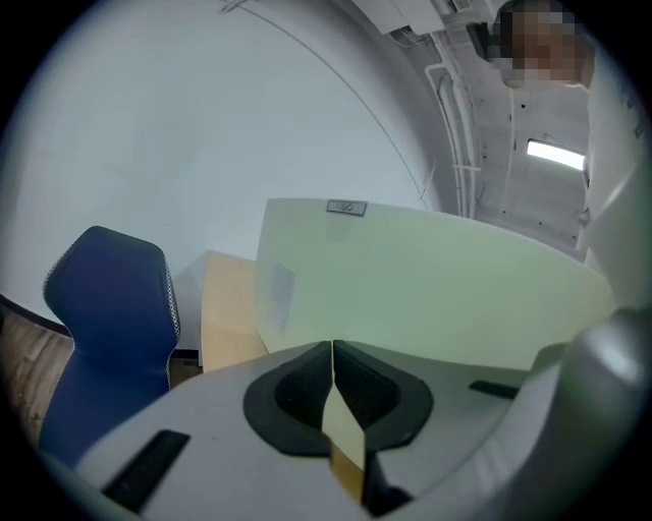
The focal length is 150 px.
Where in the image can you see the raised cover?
(428,286)

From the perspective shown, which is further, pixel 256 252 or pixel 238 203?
pixel 256 252

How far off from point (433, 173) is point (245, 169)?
2.475 m

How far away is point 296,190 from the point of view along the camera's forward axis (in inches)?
32.85

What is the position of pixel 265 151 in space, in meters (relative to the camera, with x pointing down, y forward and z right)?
(-0.568, 0.651, -0.320)

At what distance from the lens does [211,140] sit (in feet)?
1.590

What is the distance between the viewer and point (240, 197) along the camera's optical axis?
0.670 meters

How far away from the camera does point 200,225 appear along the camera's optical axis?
593mm

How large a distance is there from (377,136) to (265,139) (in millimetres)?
937

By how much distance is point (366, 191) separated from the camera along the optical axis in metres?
1.174

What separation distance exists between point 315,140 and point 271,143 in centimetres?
27.5

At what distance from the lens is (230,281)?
476mm

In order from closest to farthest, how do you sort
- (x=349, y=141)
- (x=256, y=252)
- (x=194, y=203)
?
(x=194, y=203) → (x=256, y=252) → (x=349, y=141)

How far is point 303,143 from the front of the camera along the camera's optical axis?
74.7cm

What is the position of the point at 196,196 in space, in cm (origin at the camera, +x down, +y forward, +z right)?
(-29.9, 54.1, -60.0)

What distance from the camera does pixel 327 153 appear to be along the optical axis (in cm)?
85.6

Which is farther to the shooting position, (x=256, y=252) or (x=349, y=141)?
(x=349, y=141)

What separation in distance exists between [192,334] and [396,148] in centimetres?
220.6
